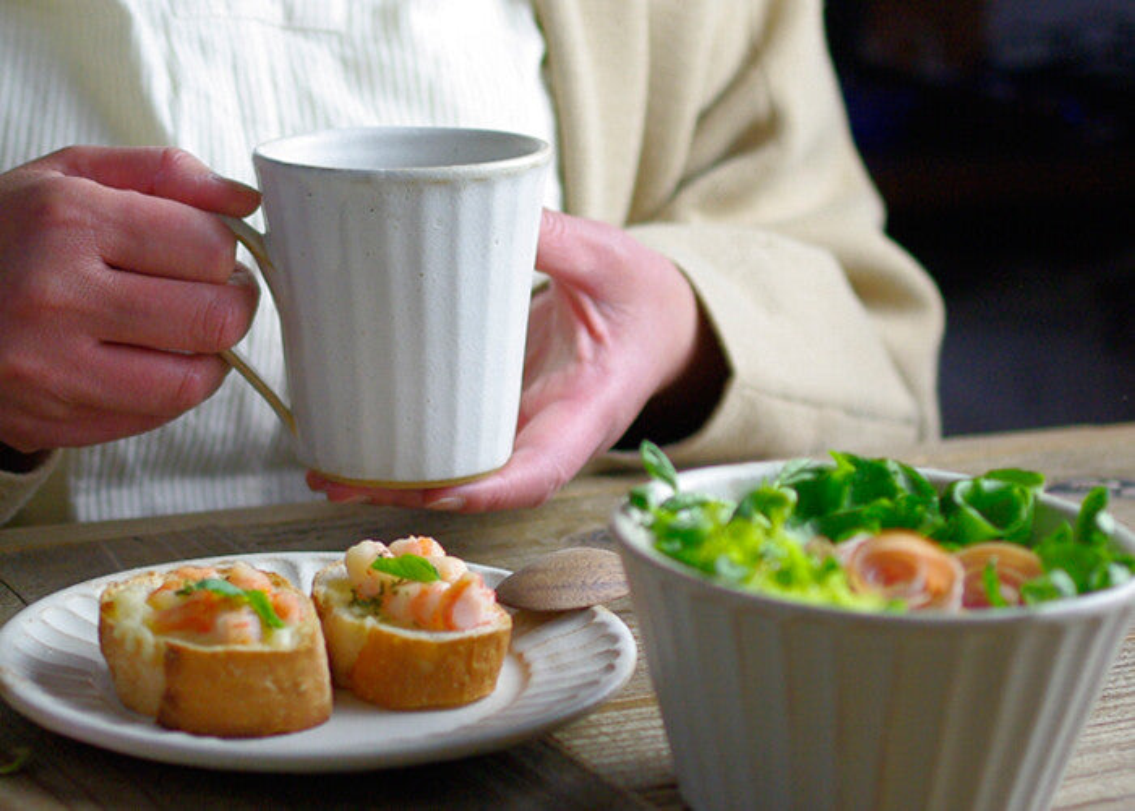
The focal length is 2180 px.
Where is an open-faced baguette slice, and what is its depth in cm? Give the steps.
Position in the image: (214, 667)
Edges: (99, 638), (329, 695)
Span in pixels = √((329 - 99)² + (695 - 638)²) = 237 px
Physical span ≈ 6.2 cm
Distance = focal length · physical span / span in pixels = 2180 · 6.2 / 237 = 57.0 cm
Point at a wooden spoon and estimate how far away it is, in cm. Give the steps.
Position in the image: (565, 581)
Edges: (496, 592), (621, 571)
Span in pixels = √((621 - 496)² + (592 - 571)²) = 127 px
Physical span ≈ 3.8 cm
Distance = focal length · physical span / span in pixels = 2180 · 3.8 / 127 = 65.2 cm
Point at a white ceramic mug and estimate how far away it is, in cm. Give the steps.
Position in the image: (401, 296)
Edges: (398, 484), (401, 127)
Span in pixels = √((401 - 398)² + (484 - 127)²) = 357 px
Physical span ≈ 10.7 cm
Distance = focal length · physical span / span in pixels = 2180 · 10.7 / 357 = 65.3 cm
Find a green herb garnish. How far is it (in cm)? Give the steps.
Position in the image: (239, 596)
Edges: (192, 583), (284, 623)
Span in pixels = √((284 - 192)² + (623 - 583)²) = 100 px
Physical span ≈ 2.7 cm
Distance = focal length · physical span / span in pixels = 2180 · 2.7 / 100 = 58.9 cm
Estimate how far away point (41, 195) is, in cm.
69.6
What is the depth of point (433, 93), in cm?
94.0
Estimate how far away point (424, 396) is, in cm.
65.9
